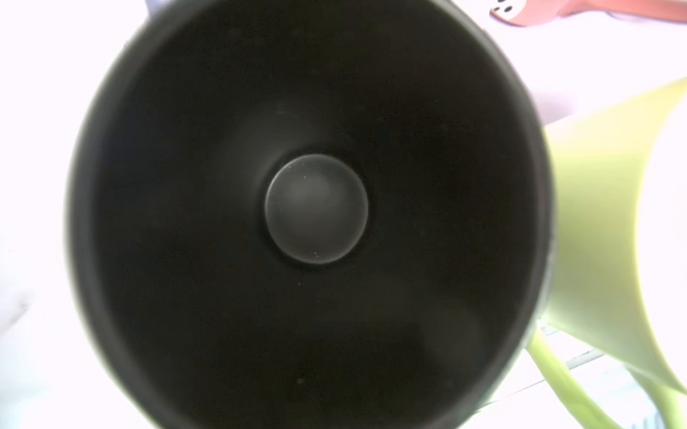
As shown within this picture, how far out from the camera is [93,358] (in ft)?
0.430

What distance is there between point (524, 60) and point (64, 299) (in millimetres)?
305

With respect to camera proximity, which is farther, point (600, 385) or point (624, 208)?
point (600, 385)

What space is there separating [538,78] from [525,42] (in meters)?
0.024

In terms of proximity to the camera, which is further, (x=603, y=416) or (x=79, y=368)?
(x=79, y=368)

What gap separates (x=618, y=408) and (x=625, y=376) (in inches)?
0.89

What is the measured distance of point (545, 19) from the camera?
0.146 metres

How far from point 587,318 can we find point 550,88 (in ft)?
0.530

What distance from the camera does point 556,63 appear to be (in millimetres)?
166

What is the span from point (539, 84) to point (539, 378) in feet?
0.629

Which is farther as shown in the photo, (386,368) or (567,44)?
(567,44)

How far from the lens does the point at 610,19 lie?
17.1 cm

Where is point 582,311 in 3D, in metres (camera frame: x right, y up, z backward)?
(0.068, -0.026, -0.071)

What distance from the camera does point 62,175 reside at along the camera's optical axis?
12.5 centimetres

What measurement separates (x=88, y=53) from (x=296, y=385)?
0.599 feet

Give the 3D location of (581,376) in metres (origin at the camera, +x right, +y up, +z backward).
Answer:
(0.174, -0.111, -0.183)

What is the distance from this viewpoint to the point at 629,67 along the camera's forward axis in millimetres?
175

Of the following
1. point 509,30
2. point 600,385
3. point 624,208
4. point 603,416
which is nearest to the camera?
point 624,208

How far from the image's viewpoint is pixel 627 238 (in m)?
0.056

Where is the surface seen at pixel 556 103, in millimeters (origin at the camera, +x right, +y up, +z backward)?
(147, 71, -168)

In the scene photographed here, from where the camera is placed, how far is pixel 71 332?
12.9cm

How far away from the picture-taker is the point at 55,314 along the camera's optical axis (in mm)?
127

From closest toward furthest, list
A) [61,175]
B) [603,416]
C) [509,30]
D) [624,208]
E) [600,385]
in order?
1. [624,208]
2. [603,416]
3. [61,175]
4. [509,30]
5. [600,385]
